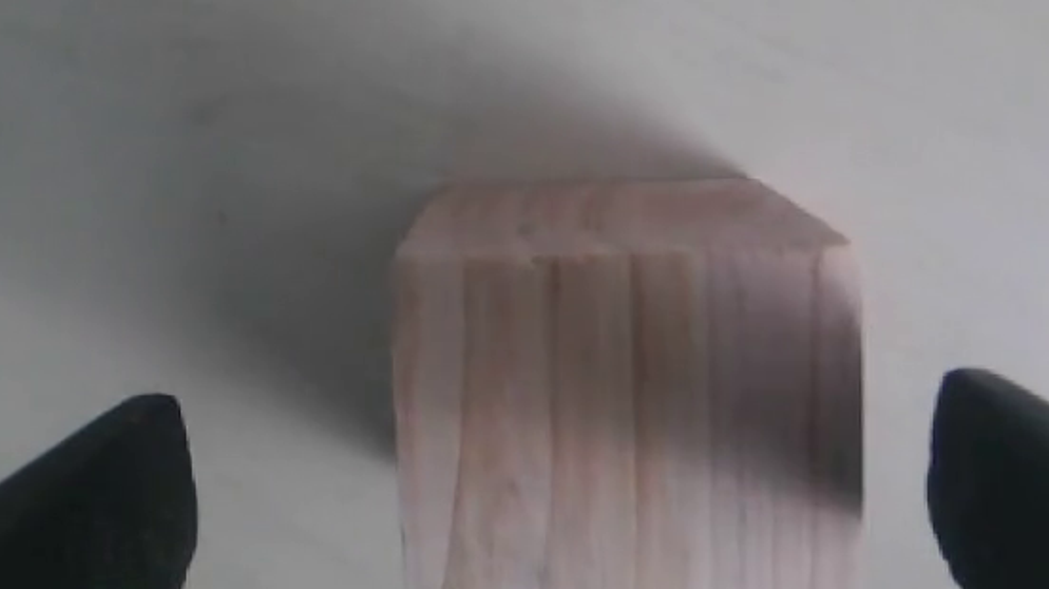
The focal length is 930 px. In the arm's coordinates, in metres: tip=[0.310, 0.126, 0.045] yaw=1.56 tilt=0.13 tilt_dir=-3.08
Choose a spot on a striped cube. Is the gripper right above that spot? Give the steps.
Striped cube: pixel (624, 399)
Spot straight below the gripper: (556, 443)
Error right in the picture ≈ 0.009 m
Error up in the picture ≈ 0.006 m
Picture right, in the arm's axes = (cos(yaw), sin(yaw)) = (cos(1.56), sin(1.56)) = (0.011, 1.000)
Picture up, in the arm's axes = (-sin(yaw), cos(yaw)) = (-1.000, 0.011)
Move = error right × picture right + error up × picture up = 0.009 × (0.011, 1.000) + 0.006 × (-1.000, 0.011) = (-0.006, 0.009) m
Target = tip + move = (0.310, 0.126) + (-0.006, 0.009) = (0.304, 0.135) m
Distance to move = √((-0.006)² + 0.009²) = 0.011 m
Lined up (within 0.02 m)? 0.011 < 0.02, so yes
